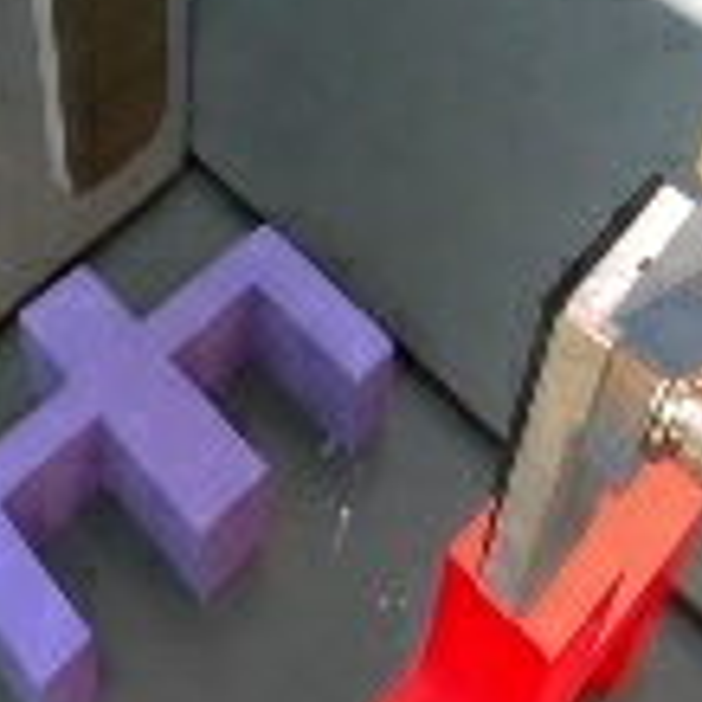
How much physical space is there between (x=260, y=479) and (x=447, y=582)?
0.106 m

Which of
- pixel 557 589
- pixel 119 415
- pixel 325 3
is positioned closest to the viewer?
pixel 557 589

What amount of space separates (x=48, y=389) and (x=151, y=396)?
1.90 inches

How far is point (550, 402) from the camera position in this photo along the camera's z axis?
0.424 ft

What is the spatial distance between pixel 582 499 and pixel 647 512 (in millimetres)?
158

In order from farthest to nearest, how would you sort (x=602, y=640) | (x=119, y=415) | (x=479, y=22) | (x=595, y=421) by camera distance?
(x=479, y=22) > (x=119, y=415) > (x=602, y=640) > (x=595, y=421)

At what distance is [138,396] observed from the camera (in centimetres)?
34.0

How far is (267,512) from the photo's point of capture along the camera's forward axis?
35.4cm

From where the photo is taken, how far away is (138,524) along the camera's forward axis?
0.347m

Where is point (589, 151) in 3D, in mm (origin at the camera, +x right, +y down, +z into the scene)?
(81, -51, 370)

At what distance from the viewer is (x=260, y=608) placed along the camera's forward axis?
1.095ft

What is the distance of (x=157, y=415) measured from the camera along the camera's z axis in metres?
0.336

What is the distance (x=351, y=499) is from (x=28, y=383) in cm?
12.8

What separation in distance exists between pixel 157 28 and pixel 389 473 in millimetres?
232

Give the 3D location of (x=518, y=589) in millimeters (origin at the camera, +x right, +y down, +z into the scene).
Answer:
(23, 25, 144)

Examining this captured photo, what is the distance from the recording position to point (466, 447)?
14.93 inches

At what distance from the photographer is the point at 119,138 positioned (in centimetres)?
15.6

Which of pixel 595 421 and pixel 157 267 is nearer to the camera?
pixel 595 421

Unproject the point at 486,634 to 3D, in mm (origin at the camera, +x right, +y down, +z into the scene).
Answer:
(31, 49, 233)

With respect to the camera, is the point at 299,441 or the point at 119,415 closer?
the point at 119,415

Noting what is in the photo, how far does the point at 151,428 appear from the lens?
0.333 meters

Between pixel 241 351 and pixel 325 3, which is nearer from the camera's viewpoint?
pixel 241 351

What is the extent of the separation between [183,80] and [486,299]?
15.3 centimetres
